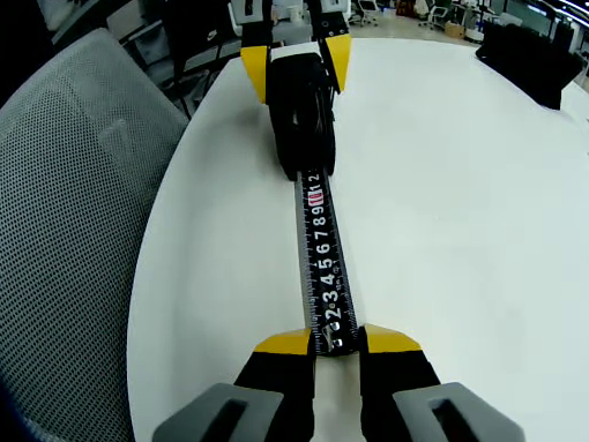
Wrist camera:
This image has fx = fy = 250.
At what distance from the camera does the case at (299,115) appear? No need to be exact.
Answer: ~6 in
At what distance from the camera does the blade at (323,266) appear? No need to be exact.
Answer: ~5 in
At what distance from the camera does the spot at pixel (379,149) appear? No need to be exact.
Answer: ~8 in
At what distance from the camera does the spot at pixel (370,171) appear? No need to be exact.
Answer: ~7 in
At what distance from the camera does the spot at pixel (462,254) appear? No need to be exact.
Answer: ~5 in
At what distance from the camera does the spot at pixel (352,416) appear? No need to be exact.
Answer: ~4 in
